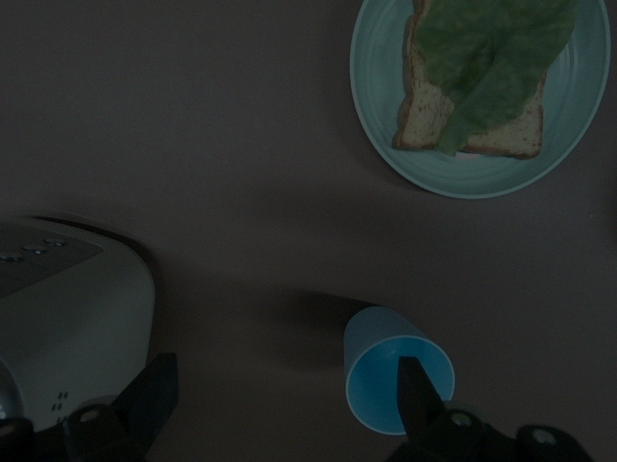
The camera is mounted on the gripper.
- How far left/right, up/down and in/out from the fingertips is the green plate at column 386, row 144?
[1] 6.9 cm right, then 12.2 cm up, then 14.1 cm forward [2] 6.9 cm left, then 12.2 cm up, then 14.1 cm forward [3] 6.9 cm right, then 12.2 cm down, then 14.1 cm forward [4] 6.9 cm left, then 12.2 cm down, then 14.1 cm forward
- 1
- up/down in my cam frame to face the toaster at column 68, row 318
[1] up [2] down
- 1
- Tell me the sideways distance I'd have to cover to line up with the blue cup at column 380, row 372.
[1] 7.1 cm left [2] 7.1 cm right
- 2
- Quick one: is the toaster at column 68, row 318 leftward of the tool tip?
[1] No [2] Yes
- 2
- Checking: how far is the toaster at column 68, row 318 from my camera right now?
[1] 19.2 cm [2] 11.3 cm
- 1
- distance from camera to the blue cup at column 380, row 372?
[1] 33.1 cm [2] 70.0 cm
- 1
